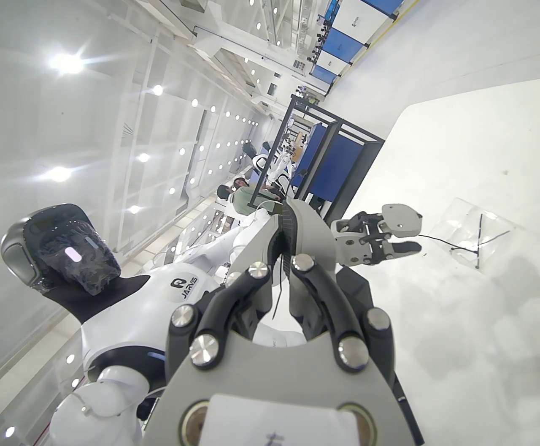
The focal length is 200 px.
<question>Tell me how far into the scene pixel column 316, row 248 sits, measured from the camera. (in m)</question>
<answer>Looks like 0.099 meters.</answer>
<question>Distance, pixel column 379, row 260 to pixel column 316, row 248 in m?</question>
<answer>Close to 0.250 meters.</answer>
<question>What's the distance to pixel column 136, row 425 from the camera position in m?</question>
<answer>0.320 meters or so.</answer>
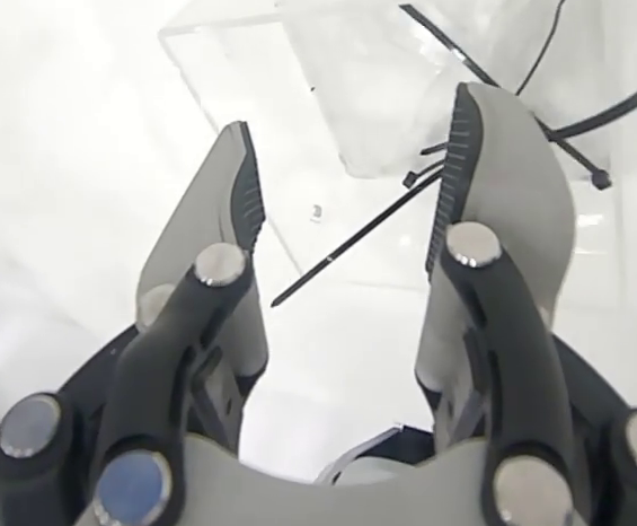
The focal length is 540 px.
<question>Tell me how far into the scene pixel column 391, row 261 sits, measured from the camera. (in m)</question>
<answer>Looks like 0.213 meters.</answer>
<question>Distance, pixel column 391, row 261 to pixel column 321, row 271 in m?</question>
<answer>Close to 0.037 meters.</answer>
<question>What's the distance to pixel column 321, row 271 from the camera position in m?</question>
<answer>0.239 meters or so.</answer>
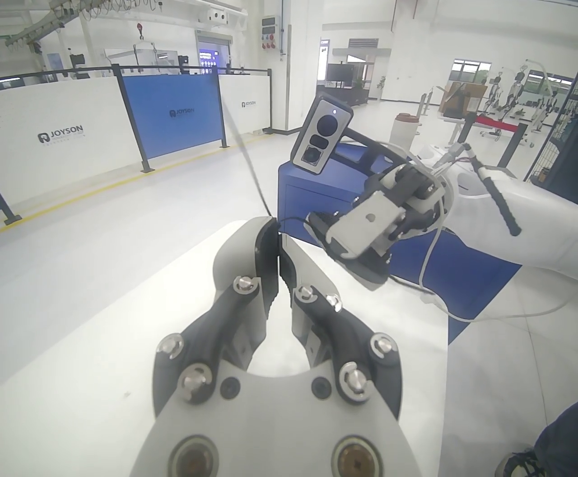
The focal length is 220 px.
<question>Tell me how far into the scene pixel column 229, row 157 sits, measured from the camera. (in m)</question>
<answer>Looks like 3.326 meters.</answer>
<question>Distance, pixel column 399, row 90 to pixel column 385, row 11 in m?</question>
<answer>Close to 1.737 meters.</answer>
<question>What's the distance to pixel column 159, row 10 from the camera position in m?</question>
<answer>3.635 meters or so.</answer>
